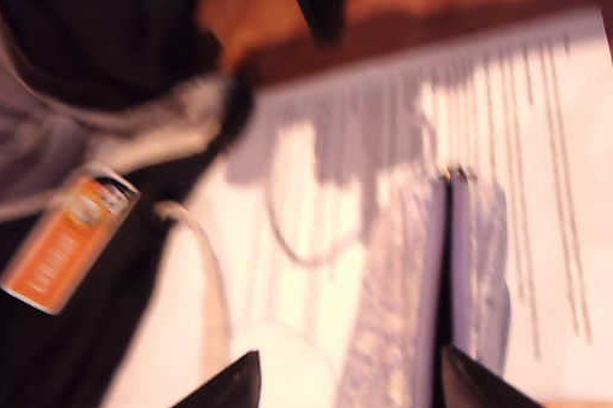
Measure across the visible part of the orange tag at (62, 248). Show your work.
Physical span ≈ 10.2 cm
Edges: (24, 302), (115, 173)
Apparent span = sqrt((115 - 24)^2 + (302 - 173)^2) = 158 px
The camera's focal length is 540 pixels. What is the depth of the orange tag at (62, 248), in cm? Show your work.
Distance from the camera = focal length * physical span / apparent span = 540 * 10.2 / 158 = 34.9 cm
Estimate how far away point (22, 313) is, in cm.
36.4
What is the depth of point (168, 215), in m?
0.35
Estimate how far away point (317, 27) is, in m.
0.24
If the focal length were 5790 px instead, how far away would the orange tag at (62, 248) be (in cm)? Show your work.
Distance from the camera = focal length * physical span / apparent span = 5790 * 10.2 / 158 = 373.8 cm
